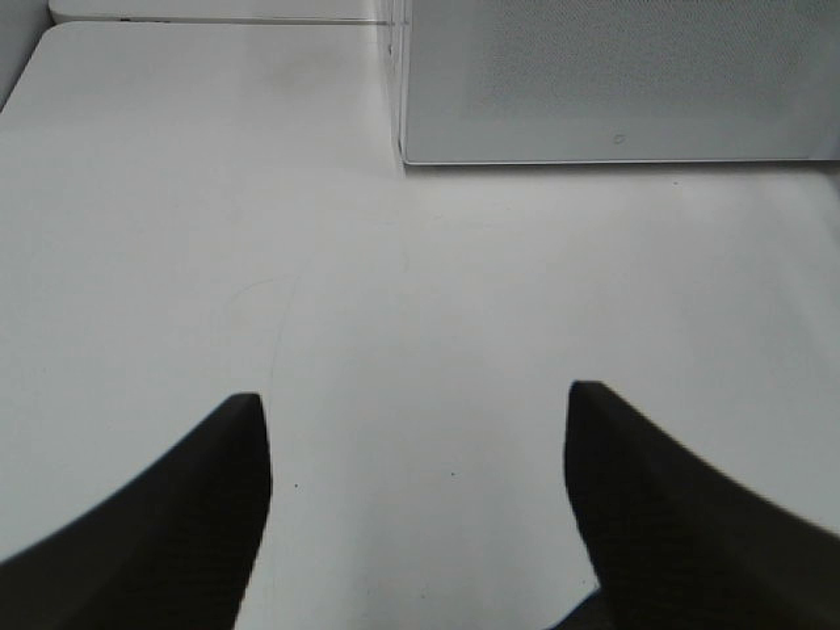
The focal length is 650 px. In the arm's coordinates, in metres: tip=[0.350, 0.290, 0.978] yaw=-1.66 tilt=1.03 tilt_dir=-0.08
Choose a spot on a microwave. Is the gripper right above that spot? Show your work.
Microwave: at (503, 82)
Going straight down, the gripper lands: below the image
Error right in the image: about 0.063 m
Error up in the image: about 0.351 m
Image right, in the arm's axes = (cos(yaw), sin(yaw)) = (cos(-1.66), sin(-1.66)) = (-0.089, -0.996)
Image up, in the arm's axes = (-sin(yaw), cos(yaw)) = (0.996, -0.089)
Move = error right * image right + error up * image up = 0.063 * (-0.089, -0.996) + 0.351 * (0.996, -0.089) = (0.344, -0.094) m
Goal = tip + move = (0.350, 0.290) + (0.344, -0.094) = (0.694, 0.196) m
Distance to move = sqrt(0.344^2 + (-0.094)^2) = 0.357 m
Lined up (within 0.02 m)? 0.357 >= 0.02, so no
